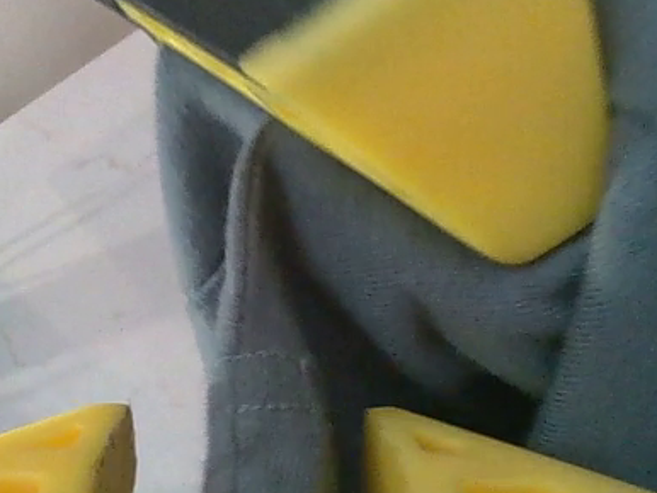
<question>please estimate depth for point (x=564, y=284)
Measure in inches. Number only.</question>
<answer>3.3</answer>
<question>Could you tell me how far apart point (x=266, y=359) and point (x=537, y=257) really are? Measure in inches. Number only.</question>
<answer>1.4</answer>
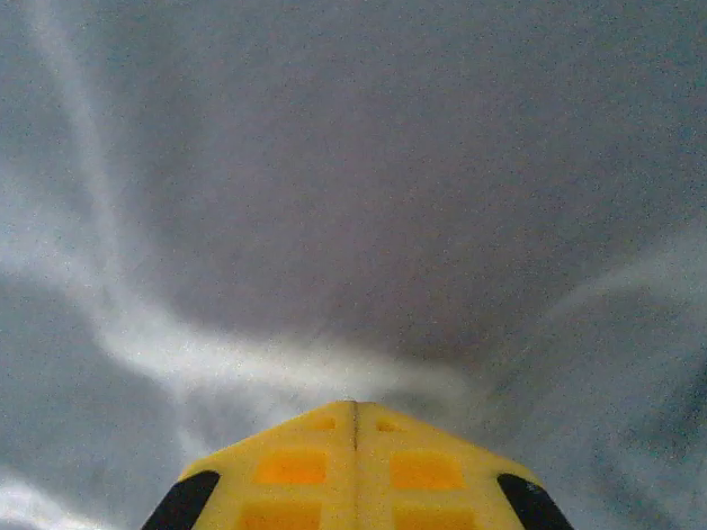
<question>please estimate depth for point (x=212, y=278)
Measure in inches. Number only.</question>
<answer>5.3</answer>
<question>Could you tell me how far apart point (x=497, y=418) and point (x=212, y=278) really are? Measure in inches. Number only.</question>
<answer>3.8</answer>
